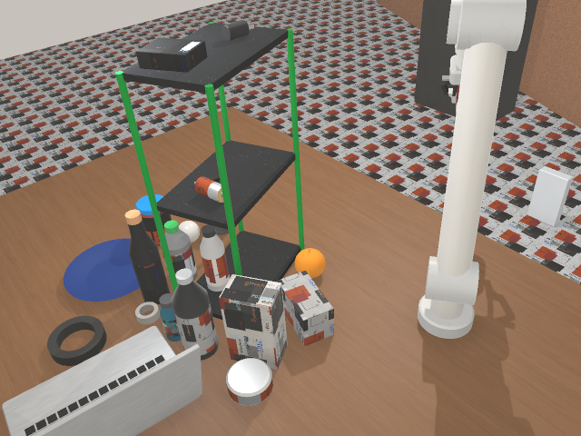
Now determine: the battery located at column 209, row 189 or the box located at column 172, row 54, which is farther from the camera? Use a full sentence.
Of the pair the battery located at column 209, row 189 and the box located at column 172, row 54, the one farther out is the battery.

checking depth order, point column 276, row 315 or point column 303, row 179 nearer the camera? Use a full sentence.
Between point column 276, row 315 and point column 303, row 179, the lens is nearest to point column 276, row 315.

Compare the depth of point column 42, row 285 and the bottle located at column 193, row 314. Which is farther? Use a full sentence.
Of the pair point column 42, row 285 and the bottle located at column 193, row 314, the one farther out is point column 42, row 285.

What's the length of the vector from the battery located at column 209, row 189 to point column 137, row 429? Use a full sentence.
The distance separating the battery located at column 209, row 189 and point column 137, row 429 is roughly 43.8cm.

